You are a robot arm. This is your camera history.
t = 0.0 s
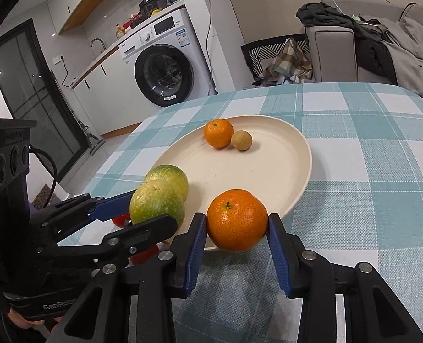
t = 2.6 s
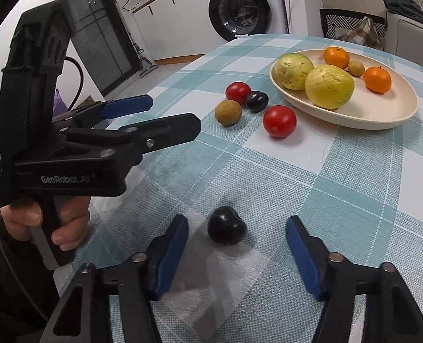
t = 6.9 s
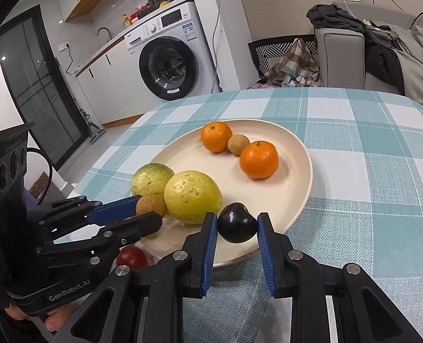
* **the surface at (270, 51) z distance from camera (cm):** 122.9
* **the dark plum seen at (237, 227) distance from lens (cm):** 10.9
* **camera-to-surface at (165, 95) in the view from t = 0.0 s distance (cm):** 126.2
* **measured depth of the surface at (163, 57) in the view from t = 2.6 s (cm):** 195.7
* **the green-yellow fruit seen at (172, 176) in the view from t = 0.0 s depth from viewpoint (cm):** 19.6
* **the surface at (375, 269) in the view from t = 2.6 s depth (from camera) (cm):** 5.5
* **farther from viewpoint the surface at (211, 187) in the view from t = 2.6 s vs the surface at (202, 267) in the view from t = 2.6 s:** surface at (211, 187) in the view from t = 2.6 s
